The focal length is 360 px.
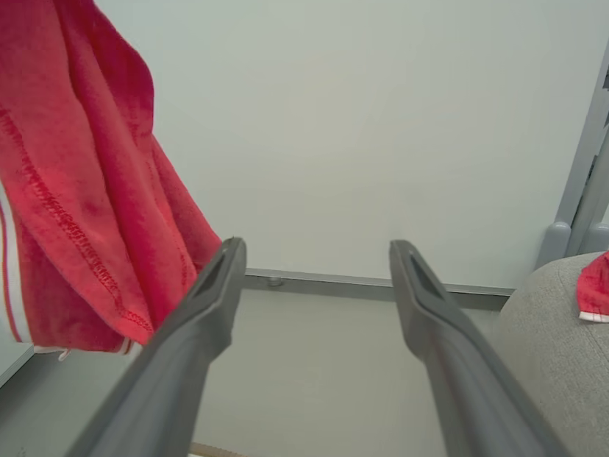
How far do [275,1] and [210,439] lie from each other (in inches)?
27.22

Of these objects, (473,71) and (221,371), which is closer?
(473,71)

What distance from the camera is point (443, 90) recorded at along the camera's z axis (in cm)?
56.0

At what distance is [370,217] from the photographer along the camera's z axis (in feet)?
2.285

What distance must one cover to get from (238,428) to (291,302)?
30.2 centimetres

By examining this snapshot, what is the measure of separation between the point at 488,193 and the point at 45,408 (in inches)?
34.68

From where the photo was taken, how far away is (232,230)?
2.541ft

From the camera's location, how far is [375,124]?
607 mm

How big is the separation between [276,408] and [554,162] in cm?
61.9

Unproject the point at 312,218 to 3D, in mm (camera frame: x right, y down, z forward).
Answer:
(16, -21, 724)

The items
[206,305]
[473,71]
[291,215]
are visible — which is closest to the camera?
[206,305]

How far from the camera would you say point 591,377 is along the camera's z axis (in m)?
0.285

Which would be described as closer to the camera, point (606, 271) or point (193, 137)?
point (606, 271)

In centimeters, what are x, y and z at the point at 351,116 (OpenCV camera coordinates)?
(8.1, -19.0, 60.7)

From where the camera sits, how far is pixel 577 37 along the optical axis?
491 millimetres

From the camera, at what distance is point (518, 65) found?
1.714ft

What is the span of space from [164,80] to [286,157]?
0.846ft

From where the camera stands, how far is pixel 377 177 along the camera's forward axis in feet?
2.142

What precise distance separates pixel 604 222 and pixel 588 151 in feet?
0.456

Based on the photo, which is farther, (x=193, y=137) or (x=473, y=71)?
(x=193, y=137)

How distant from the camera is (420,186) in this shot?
0.646 metres

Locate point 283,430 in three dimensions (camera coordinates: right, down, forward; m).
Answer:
(-0.033, 0.325, 0.580)

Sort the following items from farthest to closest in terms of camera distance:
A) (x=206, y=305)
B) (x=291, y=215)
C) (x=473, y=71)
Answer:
(x=291, y=215) → (x=473, y=71) → (x=206, y=305)
